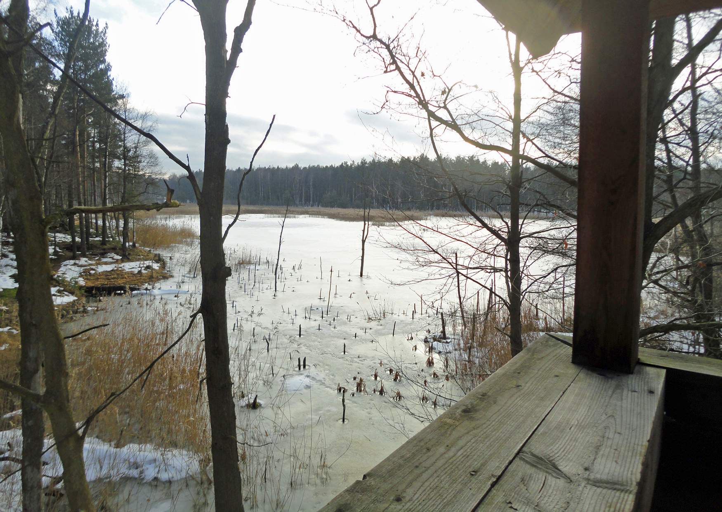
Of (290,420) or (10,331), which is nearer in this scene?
(290,420)

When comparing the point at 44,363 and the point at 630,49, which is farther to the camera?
the point at 44,363

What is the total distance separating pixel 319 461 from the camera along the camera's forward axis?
138 inches

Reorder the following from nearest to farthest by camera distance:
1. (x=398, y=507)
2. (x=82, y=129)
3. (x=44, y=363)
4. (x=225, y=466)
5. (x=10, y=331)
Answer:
1. (x=398, y=507)
2. (x=44, y=363)
3. (x=225, y=466)
4. (x=10, y=331)
5. (x=82, y=129)

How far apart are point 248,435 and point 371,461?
119 cm

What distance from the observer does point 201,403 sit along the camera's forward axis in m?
4.25

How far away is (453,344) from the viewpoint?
685 centimetres

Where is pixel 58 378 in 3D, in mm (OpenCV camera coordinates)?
(-1072, 434, 1428)

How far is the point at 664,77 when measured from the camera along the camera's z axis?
121 inches

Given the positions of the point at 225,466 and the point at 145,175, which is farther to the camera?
the point at 145,175

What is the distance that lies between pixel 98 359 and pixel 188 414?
5.88ft

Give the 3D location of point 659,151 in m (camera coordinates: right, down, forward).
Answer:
(2.99, -1.05, 4.04)

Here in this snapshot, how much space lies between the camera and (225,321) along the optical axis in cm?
185

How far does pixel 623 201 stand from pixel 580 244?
6.5 inches

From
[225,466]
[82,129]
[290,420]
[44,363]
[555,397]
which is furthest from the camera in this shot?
[82,129]

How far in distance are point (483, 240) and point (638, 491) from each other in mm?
4302

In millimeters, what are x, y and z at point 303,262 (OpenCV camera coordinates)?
(-2128, 253, 14984)

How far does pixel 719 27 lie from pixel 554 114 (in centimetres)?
187

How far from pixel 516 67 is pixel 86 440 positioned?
5.34m

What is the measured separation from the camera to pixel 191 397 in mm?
4211

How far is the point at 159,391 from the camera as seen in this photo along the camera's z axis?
4.31m

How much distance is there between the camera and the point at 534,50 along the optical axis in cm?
224

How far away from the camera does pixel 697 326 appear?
309cm
